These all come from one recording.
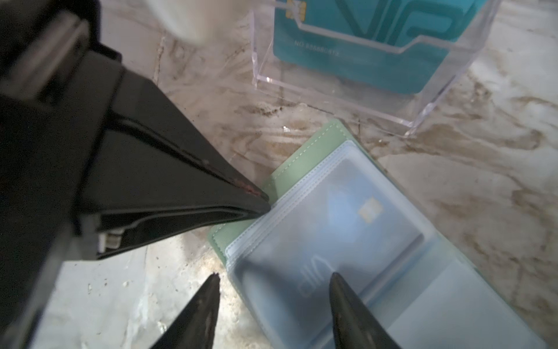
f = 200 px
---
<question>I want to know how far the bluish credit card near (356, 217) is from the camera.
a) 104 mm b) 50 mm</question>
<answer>a</answer>
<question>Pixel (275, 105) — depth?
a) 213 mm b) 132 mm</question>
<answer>b</answer>
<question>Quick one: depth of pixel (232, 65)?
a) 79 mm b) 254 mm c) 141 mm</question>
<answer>c</answer>
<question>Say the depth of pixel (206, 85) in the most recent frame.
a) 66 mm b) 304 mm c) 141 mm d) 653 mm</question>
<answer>c</answer>
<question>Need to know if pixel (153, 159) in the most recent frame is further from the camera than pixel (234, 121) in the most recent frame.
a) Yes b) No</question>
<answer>b</answer>
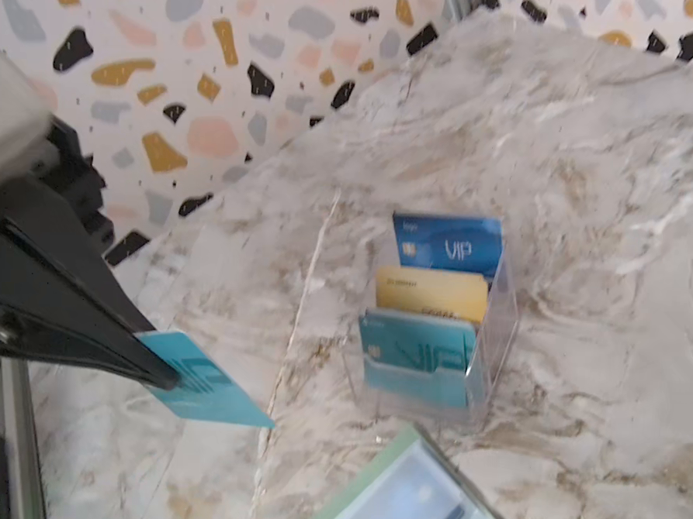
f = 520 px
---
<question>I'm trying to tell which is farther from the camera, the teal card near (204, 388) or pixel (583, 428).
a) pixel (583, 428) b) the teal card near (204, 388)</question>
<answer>a</answer>
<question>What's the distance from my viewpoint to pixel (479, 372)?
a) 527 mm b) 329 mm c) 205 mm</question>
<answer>b</answer>
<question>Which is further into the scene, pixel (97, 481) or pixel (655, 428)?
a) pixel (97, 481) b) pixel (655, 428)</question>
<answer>a</answer>
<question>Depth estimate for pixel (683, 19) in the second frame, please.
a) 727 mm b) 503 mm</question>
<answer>b</answer>
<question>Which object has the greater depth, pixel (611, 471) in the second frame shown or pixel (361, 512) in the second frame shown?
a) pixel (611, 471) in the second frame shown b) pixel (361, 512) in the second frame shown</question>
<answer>b</answer>
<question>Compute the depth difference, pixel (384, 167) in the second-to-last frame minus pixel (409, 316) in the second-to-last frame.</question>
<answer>24 mm</answer>
